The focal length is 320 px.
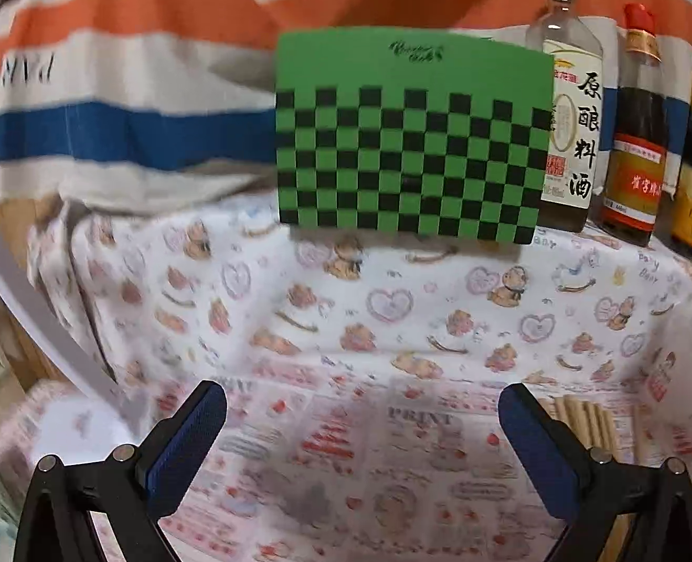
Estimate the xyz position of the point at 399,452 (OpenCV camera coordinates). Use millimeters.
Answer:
(38, 124, 208)

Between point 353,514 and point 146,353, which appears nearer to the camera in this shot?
point 353,514

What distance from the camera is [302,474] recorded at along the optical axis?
190mm

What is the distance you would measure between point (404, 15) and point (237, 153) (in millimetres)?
206

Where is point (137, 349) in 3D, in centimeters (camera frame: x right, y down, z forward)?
(-24.9, 7.9, 31.8)

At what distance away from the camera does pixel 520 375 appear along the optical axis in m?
0.265

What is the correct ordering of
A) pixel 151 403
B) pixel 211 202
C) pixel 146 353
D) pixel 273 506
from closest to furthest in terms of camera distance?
1. pixel 273 506
2. pixel 151 403
3. pixel 211 202
4. pixel 146 353

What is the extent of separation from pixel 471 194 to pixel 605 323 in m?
0.189

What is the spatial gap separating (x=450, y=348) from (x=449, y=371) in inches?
1.15

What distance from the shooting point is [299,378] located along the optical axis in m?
0.279

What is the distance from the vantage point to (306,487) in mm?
180

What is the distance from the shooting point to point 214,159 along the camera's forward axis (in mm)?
265

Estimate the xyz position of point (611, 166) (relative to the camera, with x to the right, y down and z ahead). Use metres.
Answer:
(0.254, -0.113, 0.218)

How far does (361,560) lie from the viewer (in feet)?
0.433

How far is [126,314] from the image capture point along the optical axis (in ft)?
1.011

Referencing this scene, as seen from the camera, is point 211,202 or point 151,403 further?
point 211,202

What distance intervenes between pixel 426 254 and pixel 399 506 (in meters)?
0.176

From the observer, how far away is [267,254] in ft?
0.804

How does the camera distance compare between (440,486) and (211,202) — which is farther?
(211,202)

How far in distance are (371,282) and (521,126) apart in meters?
0.155

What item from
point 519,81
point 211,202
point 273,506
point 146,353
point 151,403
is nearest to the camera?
point 519,81

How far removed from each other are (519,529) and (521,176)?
0.744ft

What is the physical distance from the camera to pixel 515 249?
21.5 cm
